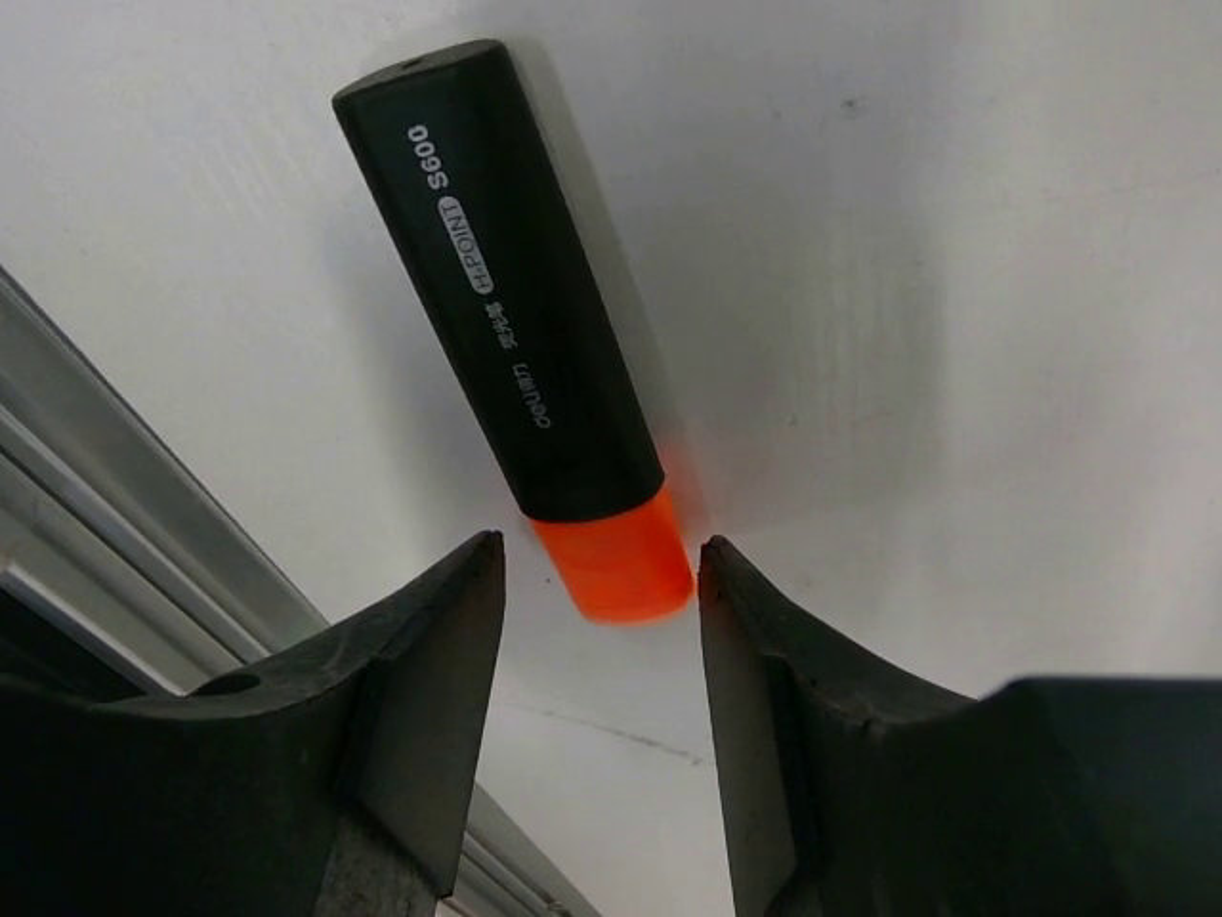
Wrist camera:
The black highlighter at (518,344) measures 25 millimeters across.
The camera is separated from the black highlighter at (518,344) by 111 millimeters.
